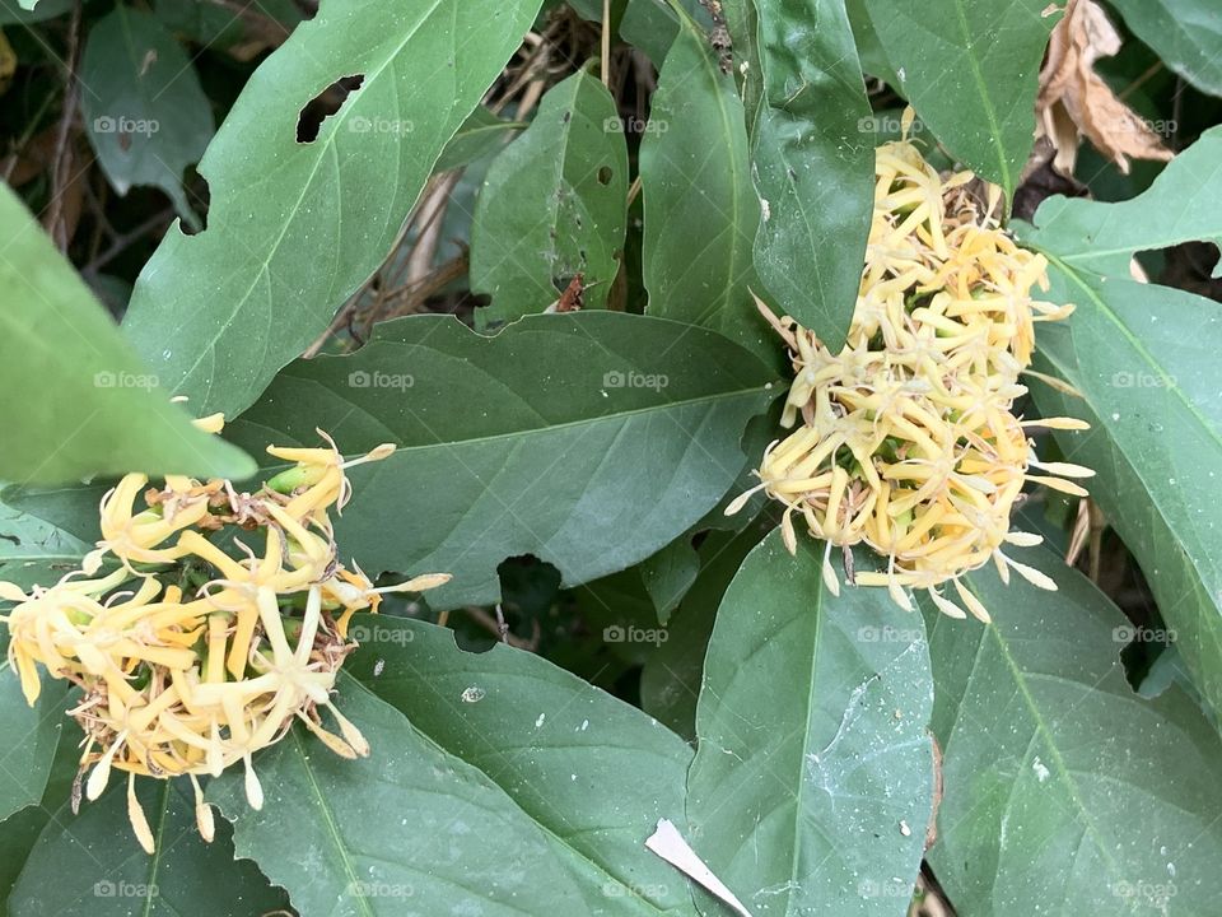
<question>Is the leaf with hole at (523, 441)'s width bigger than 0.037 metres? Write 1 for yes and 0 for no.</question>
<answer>1</answer>
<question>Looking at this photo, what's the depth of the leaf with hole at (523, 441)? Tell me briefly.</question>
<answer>The z-distance from the camera to the leaf with hole at (523, 441) is 0.353 metres.</answer>
